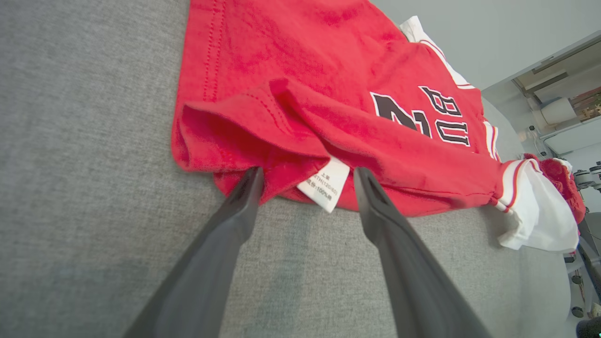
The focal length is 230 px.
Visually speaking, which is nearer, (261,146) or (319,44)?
(261,146)

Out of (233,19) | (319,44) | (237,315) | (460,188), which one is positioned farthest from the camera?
(460,188)

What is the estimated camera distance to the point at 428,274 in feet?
0.19

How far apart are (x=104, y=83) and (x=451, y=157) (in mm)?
240

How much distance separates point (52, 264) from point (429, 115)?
269 mm

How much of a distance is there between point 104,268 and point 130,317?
0.067ft

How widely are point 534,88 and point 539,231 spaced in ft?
12.96

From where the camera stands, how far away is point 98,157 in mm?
85

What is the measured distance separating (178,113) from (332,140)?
75 millimetres

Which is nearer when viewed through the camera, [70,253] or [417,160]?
[70,253]

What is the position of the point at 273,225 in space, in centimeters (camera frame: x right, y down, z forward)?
(-1.4, 3.2, 11.3)

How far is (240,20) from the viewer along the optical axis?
12.7 cm

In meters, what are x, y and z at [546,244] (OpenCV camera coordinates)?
(0.269, 0.091, 0.237)

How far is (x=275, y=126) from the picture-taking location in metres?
0.10

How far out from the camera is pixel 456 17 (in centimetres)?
58.8

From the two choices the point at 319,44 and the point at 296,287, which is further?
the point at 319,44

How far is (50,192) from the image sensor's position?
76 millimetres

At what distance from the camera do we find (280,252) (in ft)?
0.37

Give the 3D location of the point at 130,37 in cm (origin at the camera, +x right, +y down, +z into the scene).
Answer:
(-8.0, -5.8, 10.3)

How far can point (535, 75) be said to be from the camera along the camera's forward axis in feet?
8.84

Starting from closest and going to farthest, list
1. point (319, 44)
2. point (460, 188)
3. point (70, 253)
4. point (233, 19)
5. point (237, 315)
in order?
point (70, 253)
point (237, 315)
point (233, 19)
point (319, 44)
point (460, 188)

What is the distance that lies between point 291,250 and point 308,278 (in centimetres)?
1.7

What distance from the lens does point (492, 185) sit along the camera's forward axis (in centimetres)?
21.6
